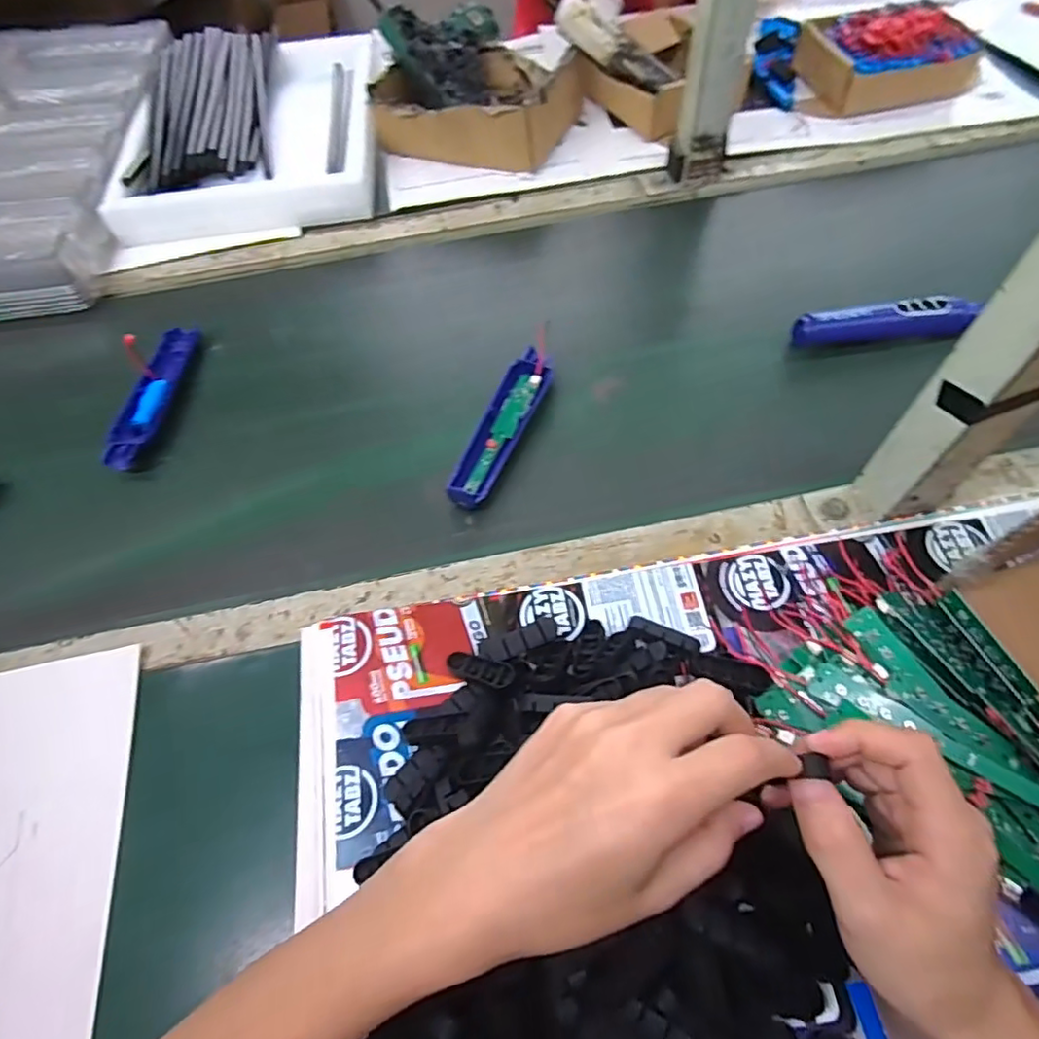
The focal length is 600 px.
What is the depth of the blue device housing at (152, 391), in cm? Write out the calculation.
Endpoints: (168, 330), (143, 469)
Actual span ≈ 13.0 cm
Span in pixels = sqrt((168 - 143)^2 + (469 - 330)^2) = 141 px
Depth = focal length * actual span / span in pixels = 600 * 13.0 / 141 = 55.3 cm
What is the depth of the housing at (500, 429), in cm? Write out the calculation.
Endpoints: (541, 355), (459, 508)
Actual span ≈ 14.7 cm
Span in pixels = sqrt((541 - 459)^2 + (508 - 355)^2) = 174 px
Depth = focal length * actual span / span in pixels = 600 * 14.7 / 174 = 50.7 cm
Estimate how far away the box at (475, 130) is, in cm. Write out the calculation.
Endpoints: (369, 103), (580, 113)
Actual span ≈ 25.7 cm
Span in pixels = sqrt((580 - 369)^2 + (113 - 103)^2) = 211 px
Depth = focal length * actual span / span in pixels = 600 * 25.7 / 211 = 73.1 cm
